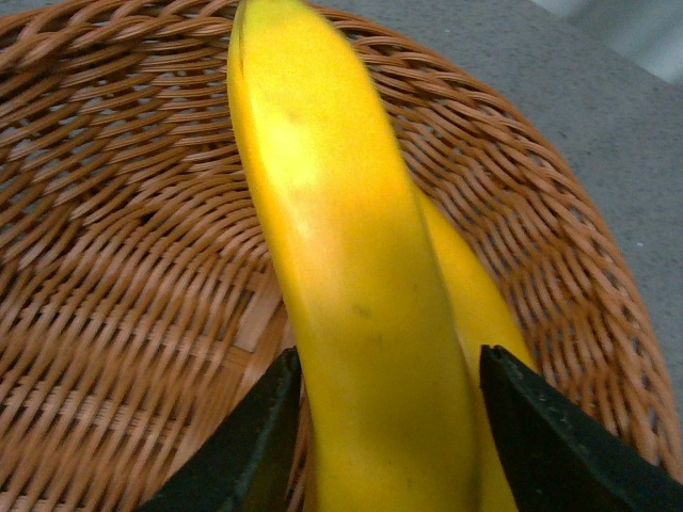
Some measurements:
* **claw alignment to the banana at 351,267:** left by 0.6 cm / up by 2.7 cm
* **the banana at 351,267 range from camera:** 8.3 cm
